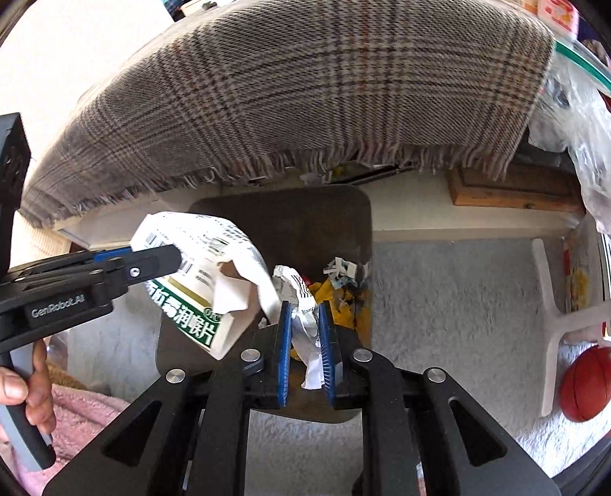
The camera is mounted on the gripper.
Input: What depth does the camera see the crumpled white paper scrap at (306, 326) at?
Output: 124 millimetres
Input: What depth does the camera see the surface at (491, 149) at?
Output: 154 millimetres
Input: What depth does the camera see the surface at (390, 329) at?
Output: 355 millimetres
